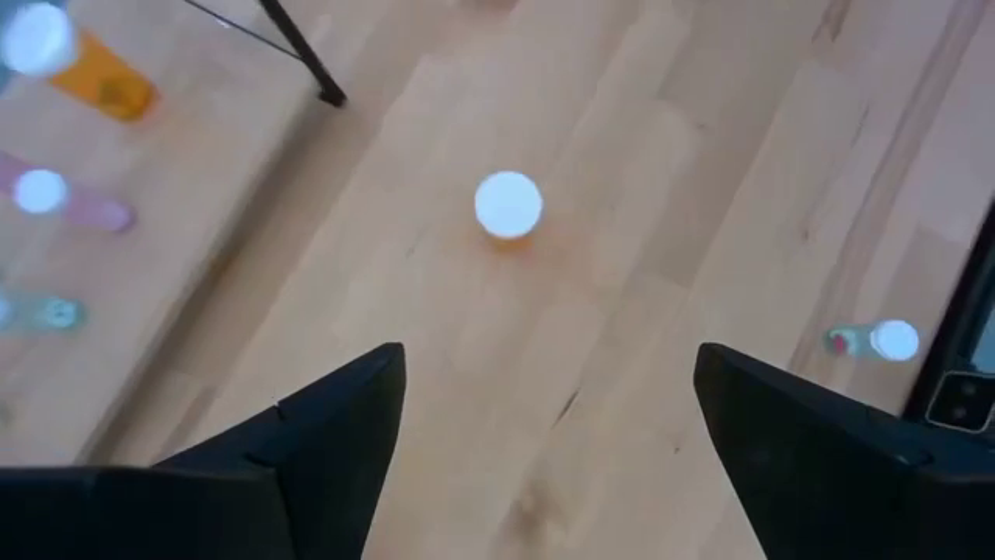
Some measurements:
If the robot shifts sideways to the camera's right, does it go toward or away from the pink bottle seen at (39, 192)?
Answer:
Away from.
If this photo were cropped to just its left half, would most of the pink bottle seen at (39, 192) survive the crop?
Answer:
Yes.
